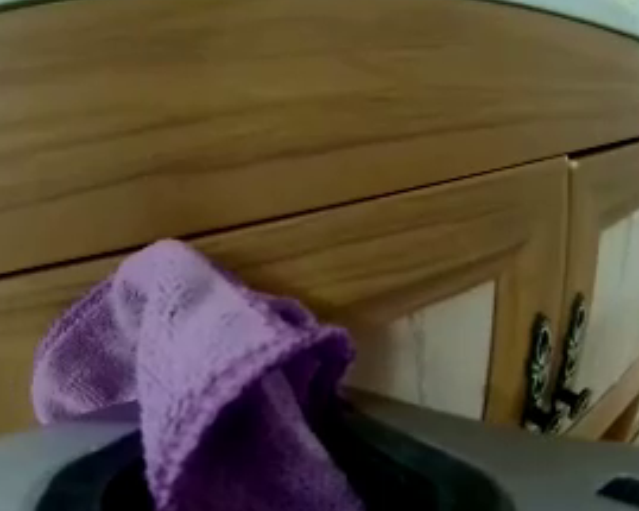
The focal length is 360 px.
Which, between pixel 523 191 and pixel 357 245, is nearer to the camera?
pixel 357 245

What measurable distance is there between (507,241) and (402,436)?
11.1 centimetres

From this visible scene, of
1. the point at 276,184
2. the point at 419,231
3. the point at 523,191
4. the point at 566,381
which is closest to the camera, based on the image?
the point at 276,184

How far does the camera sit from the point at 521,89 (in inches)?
5.63

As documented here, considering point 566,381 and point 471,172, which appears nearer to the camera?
point 471,172

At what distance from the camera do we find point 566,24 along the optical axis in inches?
5.96

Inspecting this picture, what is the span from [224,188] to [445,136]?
0.277 feet

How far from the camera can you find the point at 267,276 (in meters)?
0.112

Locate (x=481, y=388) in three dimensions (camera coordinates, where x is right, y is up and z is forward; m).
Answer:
(0.089, -0.073, 0.191)

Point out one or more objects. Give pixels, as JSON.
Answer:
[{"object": "cloth", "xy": [224, 440]}]

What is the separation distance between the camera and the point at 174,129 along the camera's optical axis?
0.285ft

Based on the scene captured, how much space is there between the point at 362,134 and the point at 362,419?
0.085 metres

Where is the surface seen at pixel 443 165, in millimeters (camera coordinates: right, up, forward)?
(47, 33, 131)

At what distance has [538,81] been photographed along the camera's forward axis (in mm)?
147

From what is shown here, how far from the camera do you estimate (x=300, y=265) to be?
11.6cm

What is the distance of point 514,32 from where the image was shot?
0.134 m

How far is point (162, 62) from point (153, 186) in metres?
0.034

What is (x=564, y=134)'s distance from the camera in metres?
0.165
